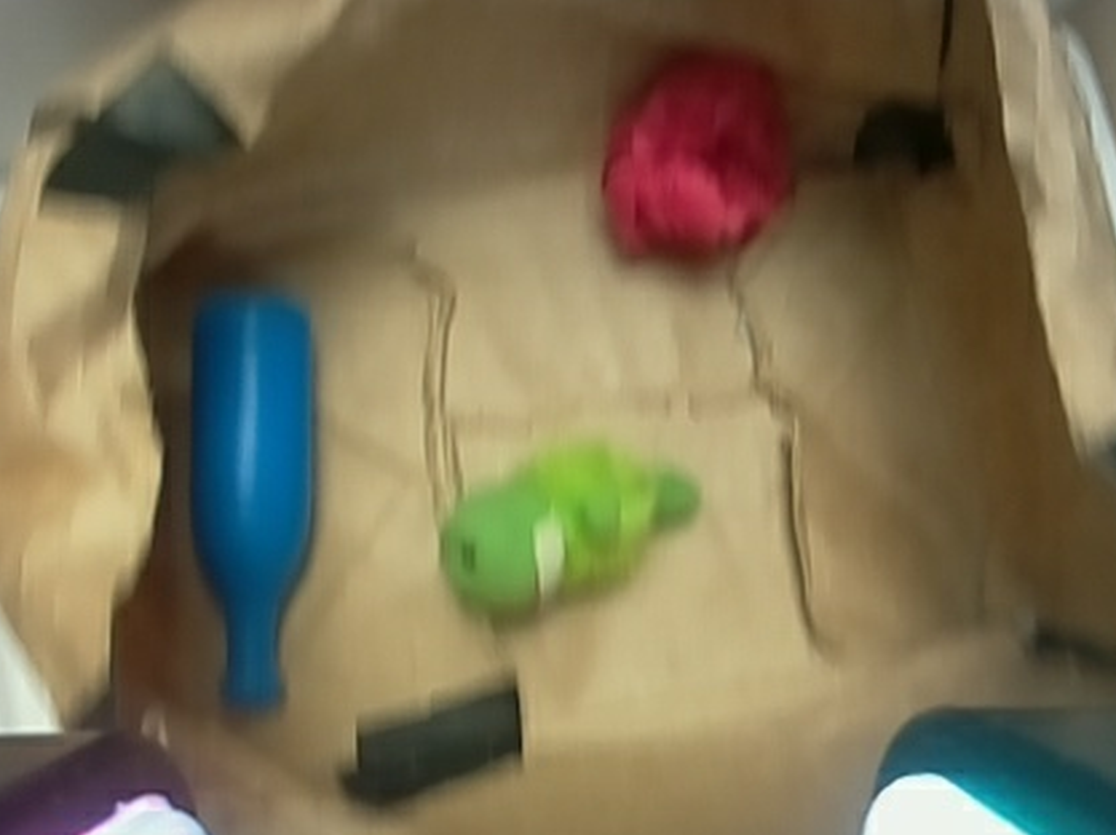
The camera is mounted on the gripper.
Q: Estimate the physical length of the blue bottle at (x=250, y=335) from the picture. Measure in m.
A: 0.118
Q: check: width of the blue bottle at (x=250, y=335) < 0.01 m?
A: Nope.
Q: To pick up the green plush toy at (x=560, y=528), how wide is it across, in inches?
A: 1.5
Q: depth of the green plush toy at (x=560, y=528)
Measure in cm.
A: 23.4
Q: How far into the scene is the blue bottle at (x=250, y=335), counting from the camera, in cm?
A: 24.3
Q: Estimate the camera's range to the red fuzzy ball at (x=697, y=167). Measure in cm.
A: 24.7
